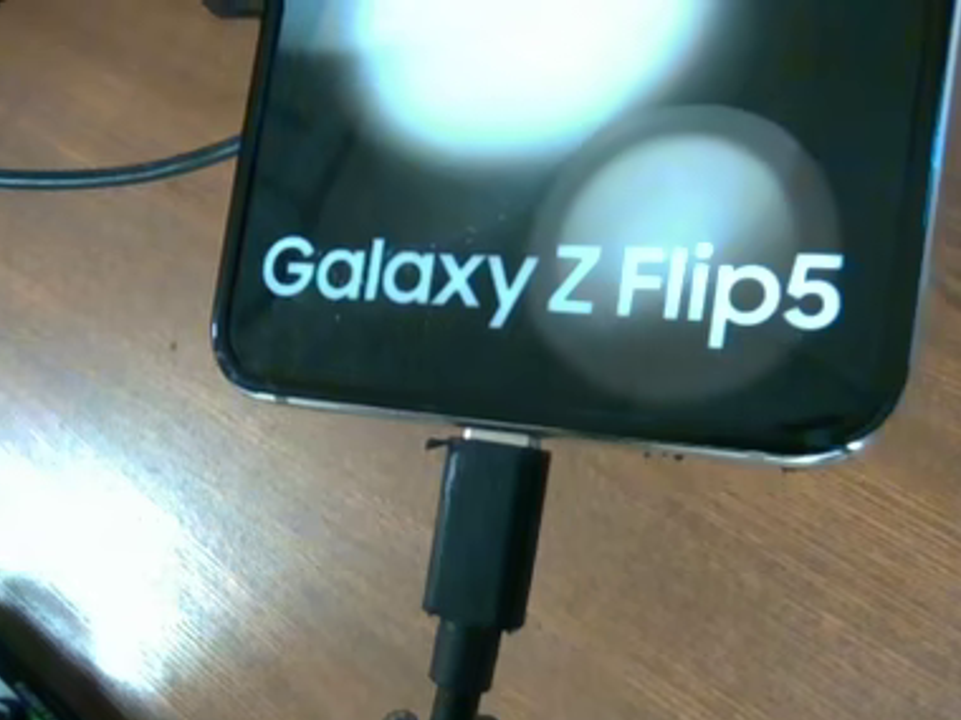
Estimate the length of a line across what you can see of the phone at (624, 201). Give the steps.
Real span: about 7.2 cm
Edges: (242, 154), (930, 240)
Apparent span = sqrt((930 - 242)^2 + (240 - 154)^2) = 693 px
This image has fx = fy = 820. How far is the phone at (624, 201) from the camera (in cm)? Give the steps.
Depth = focal length * real span / apparent span = 820 * 7.2 / 693 = 8.5 cm
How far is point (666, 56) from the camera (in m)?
0.08
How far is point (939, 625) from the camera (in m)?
0.27
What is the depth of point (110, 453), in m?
0.40
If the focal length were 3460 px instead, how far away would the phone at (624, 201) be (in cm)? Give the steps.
Depth = focal length * real span / apparent span = 3460 * 7.2 / 693 = 35.9 cm
